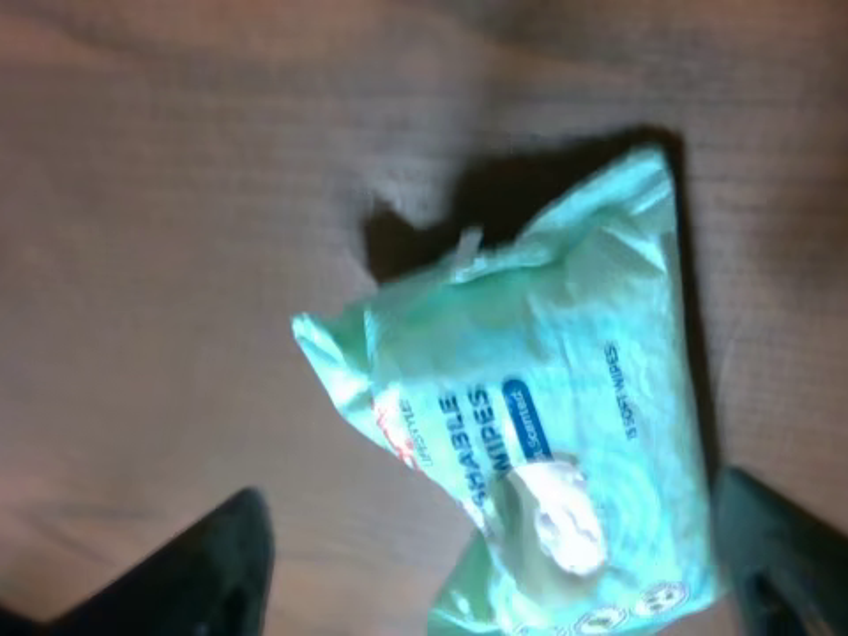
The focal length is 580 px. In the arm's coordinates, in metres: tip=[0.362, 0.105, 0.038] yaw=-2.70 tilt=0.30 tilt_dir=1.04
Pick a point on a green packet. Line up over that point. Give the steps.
Green packet: pixel (502, 368)
Going straight down, the gripper lands at: (498, 457)
Error right in the image ≈ -0.001 m
Error up in the image ≈ 0.016 m
Image right, in the arm's axes = (cos(yaw), sin(yaw)) = (cos(-2.70), sin(-2.70)) = (-0.904, -0.427)
Image up, in the arm's axes = (-sin(yaw), cos(yaw)) = (0.427, -0.904)
Move = error right · image right + error up · image up = -0.001 · (-0.904, -0.427) + 0.016 · (0.427, -0.904) = (0.008, -0.014) m
Goal = tip + move = (0.362, 0.105) + (0.008, -0.014) = (0.370, 0.091) m
Length of the move = √(0.008² + (-0.014)²) = 0.016 m
Lined up before moving (within 0.02 m)? 0.016 < 0.02, so yes
